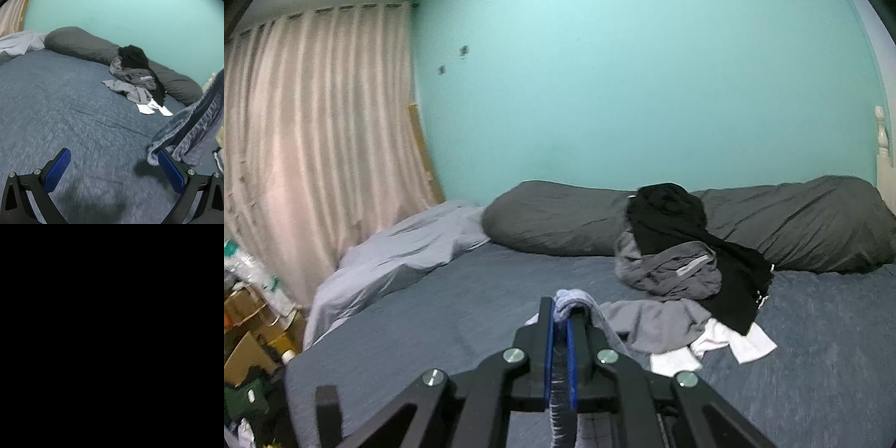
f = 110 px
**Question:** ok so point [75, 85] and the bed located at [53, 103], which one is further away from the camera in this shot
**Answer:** point [75, 85]

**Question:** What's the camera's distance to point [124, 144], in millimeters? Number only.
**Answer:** 332

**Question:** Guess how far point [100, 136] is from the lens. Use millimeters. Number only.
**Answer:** 321

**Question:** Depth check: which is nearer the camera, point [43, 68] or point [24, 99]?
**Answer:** point [24, 99]

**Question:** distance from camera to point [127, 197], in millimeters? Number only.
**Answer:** 208

